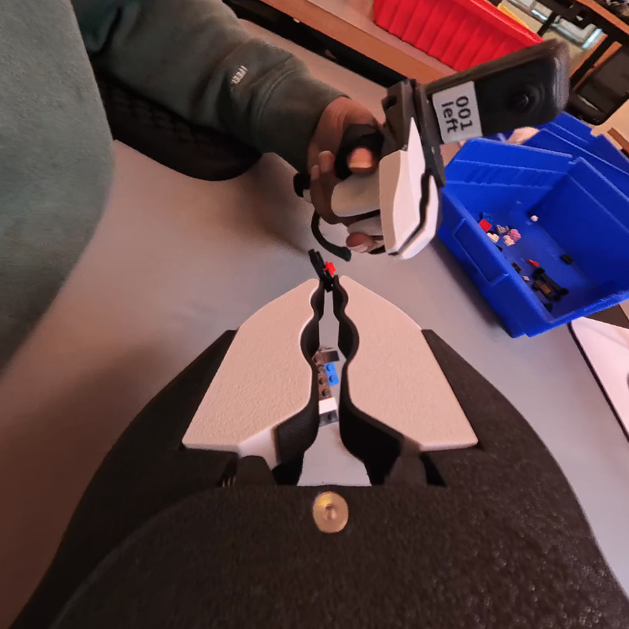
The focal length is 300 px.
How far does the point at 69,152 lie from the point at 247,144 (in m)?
0.183

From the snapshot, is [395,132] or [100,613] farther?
[395,132]

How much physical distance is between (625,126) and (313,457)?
5927 millimetres

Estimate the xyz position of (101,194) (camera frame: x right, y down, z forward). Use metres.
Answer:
(-0.151, -0.086, 0.218)

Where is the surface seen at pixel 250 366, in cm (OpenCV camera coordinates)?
(-1.7, 1.4, 8.4)

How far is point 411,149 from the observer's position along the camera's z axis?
0.530ft

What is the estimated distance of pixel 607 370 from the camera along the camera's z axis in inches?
13.27

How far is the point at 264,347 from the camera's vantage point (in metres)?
0.090

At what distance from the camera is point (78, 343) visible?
0.185m

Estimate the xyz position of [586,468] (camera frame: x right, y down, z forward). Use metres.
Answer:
(0.240, 0.134, 0.260)

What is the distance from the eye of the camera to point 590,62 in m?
2.192

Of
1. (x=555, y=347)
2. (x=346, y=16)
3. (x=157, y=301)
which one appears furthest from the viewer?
(x=346, y=16)

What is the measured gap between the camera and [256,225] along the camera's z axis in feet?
0.916

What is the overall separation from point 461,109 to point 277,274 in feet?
0.613

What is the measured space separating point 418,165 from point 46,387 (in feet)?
0.786

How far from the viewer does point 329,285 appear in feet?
0.452

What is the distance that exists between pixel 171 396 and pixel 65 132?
0.186 meters

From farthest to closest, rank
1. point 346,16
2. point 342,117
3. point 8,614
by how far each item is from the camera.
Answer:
point 346,16, point 342,117, point 8,614

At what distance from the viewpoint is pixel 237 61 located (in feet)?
0.871

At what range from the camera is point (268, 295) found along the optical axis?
0.244 meters

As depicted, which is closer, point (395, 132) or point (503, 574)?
point (503, 574)

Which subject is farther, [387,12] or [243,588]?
[387,12]

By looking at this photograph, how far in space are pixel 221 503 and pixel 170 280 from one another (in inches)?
7.91
